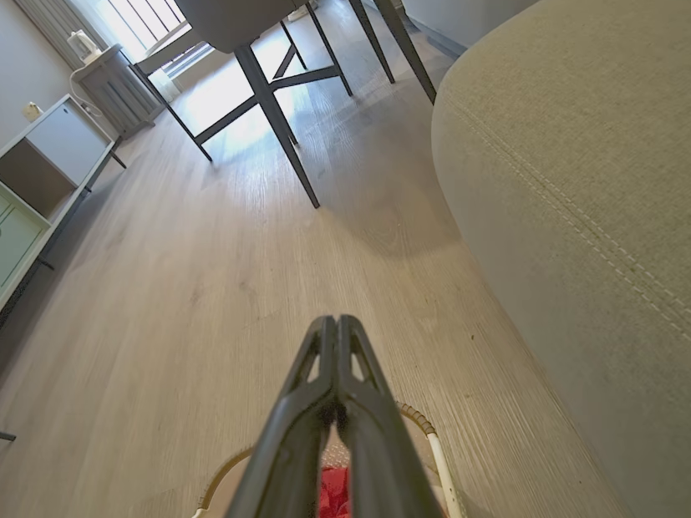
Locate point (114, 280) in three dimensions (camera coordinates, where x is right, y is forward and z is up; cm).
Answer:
(-84.8, 147.9, -7.9)

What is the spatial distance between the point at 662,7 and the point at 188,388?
0.92m

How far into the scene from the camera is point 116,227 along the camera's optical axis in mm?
1885

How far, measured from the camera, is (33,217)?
68.58 inches

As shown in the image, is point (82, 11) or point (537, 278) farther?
point (82, 11)

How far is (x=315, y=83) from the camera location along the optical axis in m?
1.79

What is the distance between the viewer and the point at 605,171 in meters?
0.25

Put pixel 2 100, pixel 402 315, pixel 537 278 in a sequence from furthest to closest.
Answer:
pixel 2 100 > pixel 402 315 > pixel 537 278

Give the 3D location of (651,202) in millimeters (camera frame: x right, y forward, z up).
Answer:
(165, 225, 30)

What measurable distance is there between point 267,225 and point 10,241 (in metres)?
1.20

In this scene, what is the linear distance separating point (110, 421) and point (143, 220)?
106.2cm

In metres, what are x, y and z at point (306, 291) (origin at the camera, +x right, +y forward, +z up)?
(-0.084, 0.882, -0.069)

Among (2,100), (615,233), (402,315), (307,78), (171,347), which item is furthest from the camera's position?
(2,100)

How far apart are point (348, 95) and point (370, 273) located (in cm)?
93.7

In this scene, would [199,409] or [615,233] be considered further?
[199,409]

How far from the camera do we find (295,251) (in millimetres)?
1004

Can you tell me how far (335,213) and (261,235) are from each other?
0.24 metres

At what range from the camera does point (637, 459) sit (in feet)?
0.86

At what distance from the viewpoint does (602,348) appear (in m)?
0.26

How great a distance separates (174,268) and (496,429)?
107.5 centimetres

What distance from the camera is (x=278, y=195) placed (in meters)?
1.26

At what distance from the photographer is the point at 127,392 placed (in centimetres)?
95.8

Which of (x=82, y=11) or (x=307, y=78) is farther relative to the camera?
(x=82, y=11)
